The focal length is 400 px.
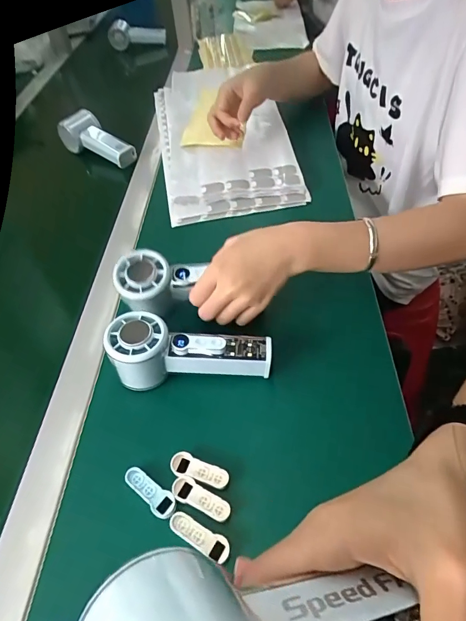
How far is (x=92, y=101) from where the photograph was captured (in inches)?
49.32

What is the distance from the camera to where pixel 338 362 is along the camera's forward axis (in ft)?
1.51

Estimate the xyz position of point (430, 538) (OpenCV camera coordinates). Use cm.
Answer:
(7.6, 8.8, 15.4)

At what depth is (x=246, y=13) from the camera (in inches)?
47.99

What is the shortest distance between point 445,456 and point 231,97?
0.58m

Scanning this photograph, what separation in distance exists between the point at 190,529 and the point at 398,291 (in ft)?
1.88

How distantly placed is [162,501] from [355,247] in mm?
286

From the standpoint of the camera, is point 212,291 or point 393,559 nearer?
point 393,559

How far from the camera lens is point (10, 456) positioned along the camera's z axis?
118.8 cm

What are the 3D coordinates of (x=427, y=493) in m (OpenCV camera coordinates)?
(0.085, 0.079, 0.174)

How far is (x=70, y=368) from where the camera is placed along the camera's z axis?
43.0 cm

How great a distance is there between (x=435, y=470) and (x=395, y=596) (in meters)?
0.06

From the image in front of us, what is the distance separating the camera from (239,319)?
16.27 inches

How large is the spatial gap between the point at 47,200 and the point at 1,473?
80.2 centimetres

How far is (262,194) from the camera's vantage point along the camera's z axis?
0.58 meters

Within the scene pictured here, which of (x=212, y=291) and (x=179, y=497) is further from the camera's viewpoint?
(x=212, y=291)

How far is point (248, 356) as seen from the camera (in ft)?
1.22

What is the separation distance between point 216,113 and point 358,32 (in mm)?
247

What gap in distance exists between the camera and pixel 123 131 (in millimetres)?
1324

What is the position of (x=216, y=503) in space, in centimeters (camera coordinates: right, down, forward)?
(-1.3, 15.3, 31.8)

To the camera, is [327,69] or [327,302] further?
[327,69]

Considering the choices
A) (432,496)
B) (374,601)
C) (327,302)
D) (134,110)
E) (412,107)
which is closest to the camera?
(374,601)

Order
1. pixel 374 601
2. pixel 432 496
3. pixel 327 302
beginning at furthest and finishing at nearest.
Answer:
pixel 327 302
pixel 432 496
pixel 374 601
